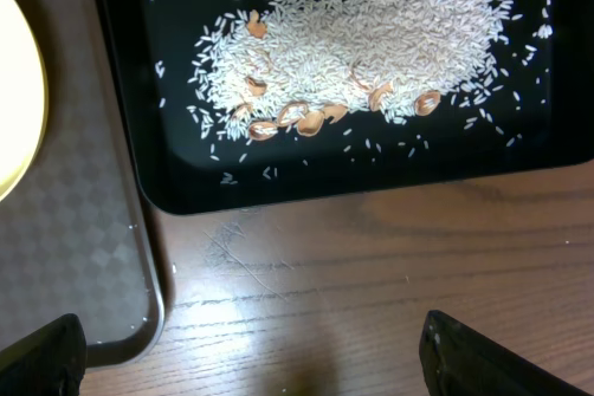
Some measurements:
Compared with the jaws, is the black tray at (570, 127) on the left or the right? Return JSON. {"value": "right"}
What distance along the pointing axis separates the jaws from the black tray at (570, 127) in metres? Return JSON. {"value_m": 0.171}
